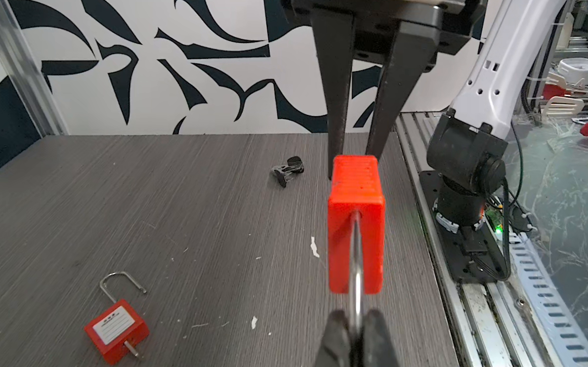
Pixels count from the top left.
Operator: Please verify whether the lens is less than 8 inches from the surface at (96, 319).
1: Yes
2: No
Robot: 2
Operator: What is the true 3D distance from the surface at (121, 320) to the table near (116, 329)? (Unit: inches)
Robot: 0.4 inches
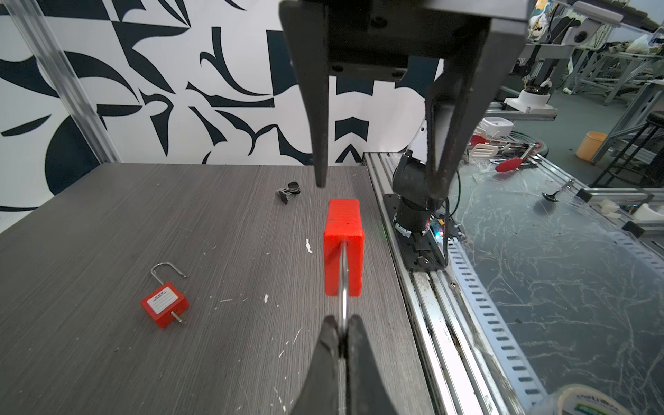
Operator: Please verify whether the lens is less than 58 inches from the surface at (553, 190).
1: Yes
2: No
Robot: 1
Operator: What is the true 3D distance from the surface at (532, 83) to the padlock near (343, 248)?
1: 52.9 inches
2: 37.4 inches
Robot: 1
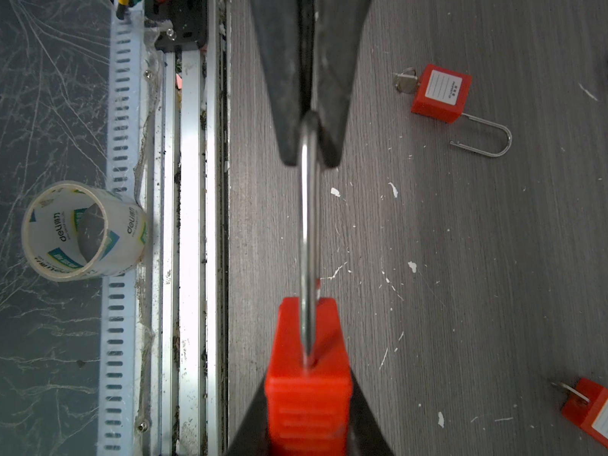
Operator: Please verify whether the lens is less than 4.8 inches from the key near (406, 83).
1: Yes
2: No
Robot: 2
Operator: What is the true 3D distance from the tape roll near (82, 232) to the key near (406, 83)?
1: 21.0 inches
2: 15.0 inches
Robot: 2
